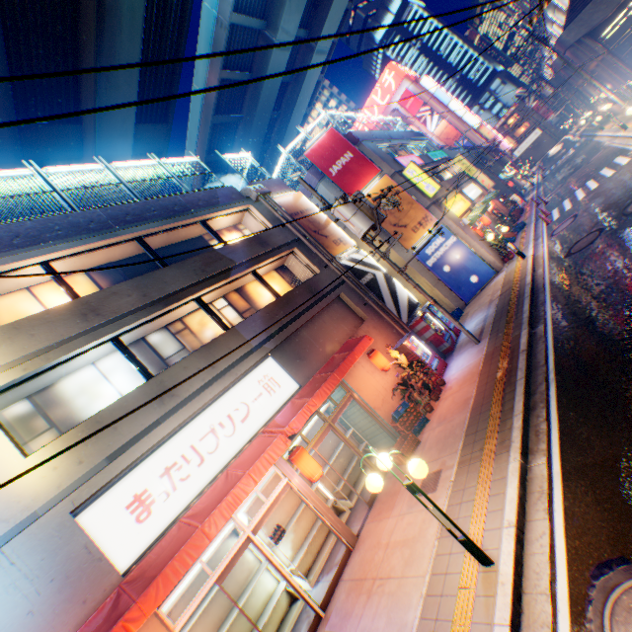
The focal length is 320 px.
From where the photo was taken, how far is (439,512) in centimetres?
491

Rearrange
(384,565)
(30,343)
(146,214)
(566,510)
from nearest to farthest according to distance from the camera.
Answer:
(566,510), (384,565), (30,343), (146,214)

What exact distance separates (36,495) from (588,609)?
8694 millimetres

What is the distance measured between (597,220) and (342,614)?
1642cm

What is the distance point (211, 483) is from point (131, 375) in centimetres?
381

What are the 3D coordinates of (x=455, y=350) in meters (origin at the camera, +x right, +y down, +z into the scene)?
(6.19, 1.51, 14.01)

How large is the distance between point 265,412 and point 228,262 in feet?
19.1

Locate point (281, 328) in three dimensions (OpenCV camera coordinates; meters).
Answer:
(-1.22, 0.44, 11.28)

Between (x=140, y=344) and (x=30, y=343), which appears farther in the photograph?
(x=140, y=344)

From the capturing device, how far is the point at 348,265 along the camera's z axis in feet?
50.9

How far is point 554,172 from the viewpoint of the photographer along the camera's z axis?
3531 cm

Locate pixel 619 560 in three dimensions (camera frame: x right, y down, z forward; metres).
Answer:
(3.64, 2.93, 3.79)

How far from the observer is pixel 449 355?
14.1 metres

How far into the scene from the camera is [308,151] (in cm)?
1997

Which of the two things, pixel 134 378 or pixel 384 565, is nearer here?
pixel 384 565

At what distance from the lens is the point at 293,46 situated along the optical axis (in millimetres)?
27766

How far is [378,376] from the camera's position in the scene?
40.0 ft

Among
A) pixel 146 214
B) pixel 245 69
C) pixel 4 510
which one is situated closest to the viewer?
pixel 4 510

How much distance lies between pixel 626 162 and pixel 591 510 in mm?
19954

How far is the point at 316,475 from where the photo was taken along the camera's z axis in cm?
797

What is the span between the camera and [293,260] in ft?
49.0

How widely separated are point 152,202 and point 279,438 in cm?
991

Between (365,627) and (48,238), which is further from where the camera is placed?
(48,238)
